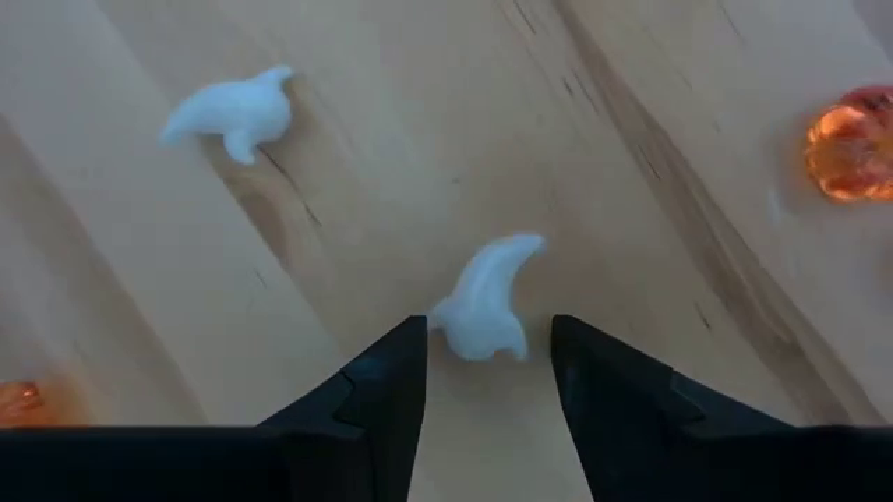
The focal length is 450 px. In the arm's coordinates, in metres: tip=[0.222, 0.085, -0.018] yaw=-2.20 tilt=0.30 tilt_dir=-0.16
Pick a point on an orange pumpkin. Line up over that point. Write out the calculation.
Orange pumpkin: pixel (851, 144)
Spot straight below the gripper: (493, 331)
Offset right in the picture ≈ 0.072 m
Offset up in the picture ≈ 0.042 m
Picture right, in the arm's axes = (cos(yaw), sin(yaw)) = (cos(-2.20), sin(-2.20)) = (-0.589, -0.808)
Picture up, in the arm's axes = (-sin(yaw), cos(yaw)) = (0.808, -0.589)
Move = offset right × picture right + offset up × picture up = 0.072 × (-0.589, -0.808) + 0.042 × (0.808, -0.589) = (-0.008, -0.083) m
New position = tip + move = (0.222, 0.085) + (-0.008, -0.083) = (0.214, 0.002) m
Length of the move = √((-0.008)² + (-0.083)²) = 0.083 m
Already lined up (within 0.02 m)? 0.083 ≥ 0.02, so no
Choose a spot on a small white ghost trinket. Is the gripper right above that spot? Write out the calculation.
Small white ghost trinket: pixel (489, 296)
Spot straight below the gripper: (493, 331)
Offset right in the picture ≈ -0.001 m
Offset up in the picture ≈ 0.009 m
Picture right, in the arm's axes = (cos(yaw), sin(yaw)) = (cos(-2.20), sin(-2.20)) = (-0.589, -0.808)
Picture up, in the arm's axes = (-sin(yaw), cos(yaw)) = (0.808, -0.589)
Move = offset right × picture right + offset up × picture up = -0.001 × (-0.589, -0.808) + 0.009 × (0.808, -0.589) = (0.008, -0.004) m
New position = tip + move = (0.222, 0.085) + (0.008, -0.004) = (0.230, 0.081) m
Length of the move = √(0.008² + (-0.004)²) = 0.009 m
Lined up (within 0.02 m)? 0.009 < 0.02, so yes
